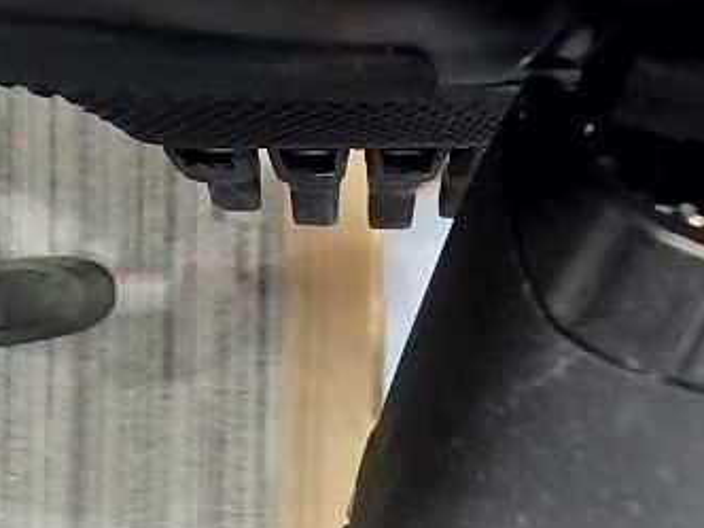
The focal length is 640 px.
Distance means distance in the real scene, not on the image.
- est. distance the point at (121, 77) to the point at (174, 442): 21.8 inches
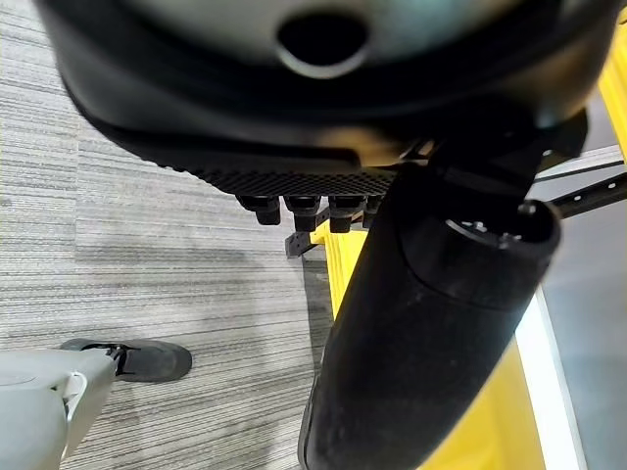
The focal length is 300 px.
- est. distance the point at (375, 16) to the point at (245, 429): 25.4 inches
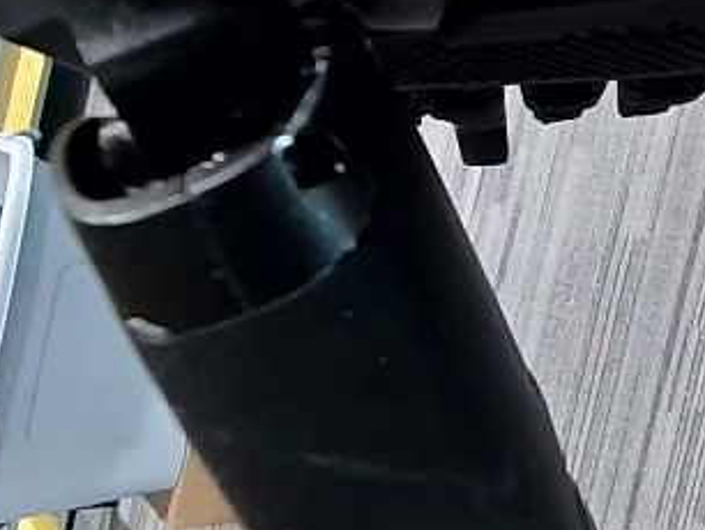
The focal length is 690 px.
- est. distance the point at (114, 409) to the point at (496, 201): 24.6 inches
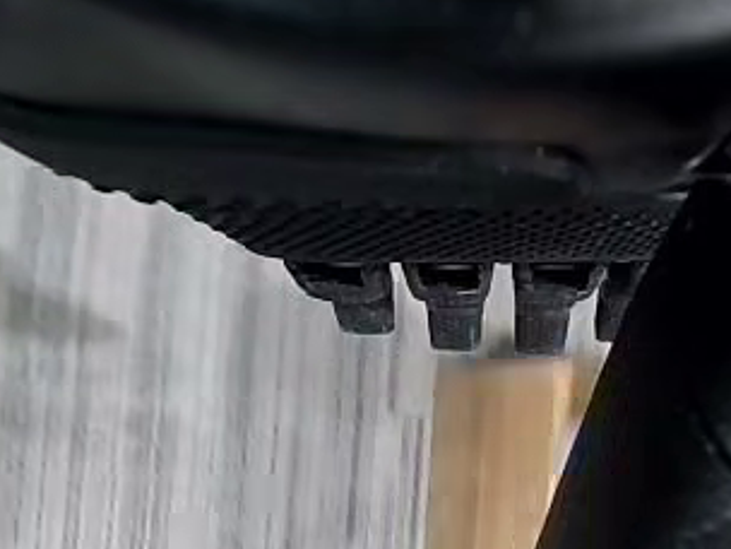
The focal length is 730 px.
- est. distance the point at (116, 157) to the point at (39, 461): 25.2 inches
